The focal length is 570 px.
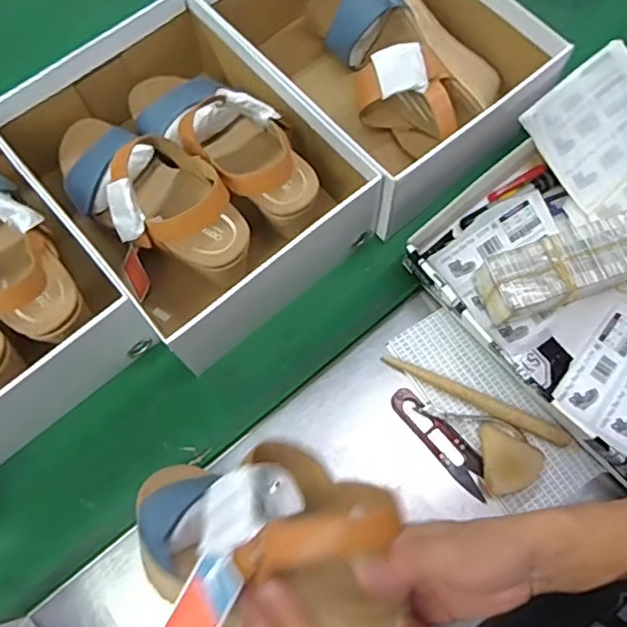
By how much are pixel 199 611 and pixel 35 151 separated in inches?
18.42

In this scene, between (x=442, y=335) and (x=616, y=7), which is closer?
(x=442, y=335)

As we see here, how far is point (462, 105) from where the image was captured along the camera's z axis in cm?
59.2

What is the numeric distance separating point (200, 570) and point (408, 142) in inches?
18.70

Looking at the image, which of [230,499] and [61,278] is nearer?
[230,499]

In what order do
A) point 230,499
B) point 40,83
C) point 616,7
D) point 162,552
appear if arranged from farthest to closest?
point 616,7 → point 40,83 → point 162,552 → point 230,499

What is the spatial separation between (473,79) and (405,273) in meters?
0.225

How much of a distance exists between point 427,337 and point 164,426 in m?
0.263

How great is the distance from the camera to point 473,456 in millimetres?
504

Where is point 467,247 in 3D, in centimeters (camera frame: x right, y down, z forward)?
(15.2, -6.5, 56.5)

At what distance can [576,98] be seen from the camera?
57.5 cm

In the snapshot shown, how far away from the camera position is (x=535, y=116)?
0.549 m

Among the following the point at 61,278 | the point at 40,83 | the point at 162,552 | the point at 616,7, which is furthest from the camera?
the point at 616,7

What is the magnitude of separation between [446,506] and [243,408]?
206 mm

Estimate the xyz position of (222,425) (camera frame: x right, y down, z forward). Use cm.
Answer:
(-8.5, 10.5, 53.6)

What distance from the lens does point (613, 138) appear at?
578 millimetres

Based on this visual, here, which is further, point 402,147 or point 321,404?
point 402,147

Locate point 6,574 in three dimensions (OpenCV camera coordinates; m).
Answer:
(-0.262, 0.223, 0.491)

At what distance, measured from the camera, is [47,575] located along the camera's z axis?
1.610 ft

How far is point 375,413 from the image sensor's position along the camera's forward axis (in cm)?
52.3

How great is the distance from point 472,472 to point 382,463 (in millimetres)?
80

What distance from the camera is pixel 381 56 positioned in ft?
1.861

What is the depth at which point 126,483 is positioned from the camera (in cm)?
52.7
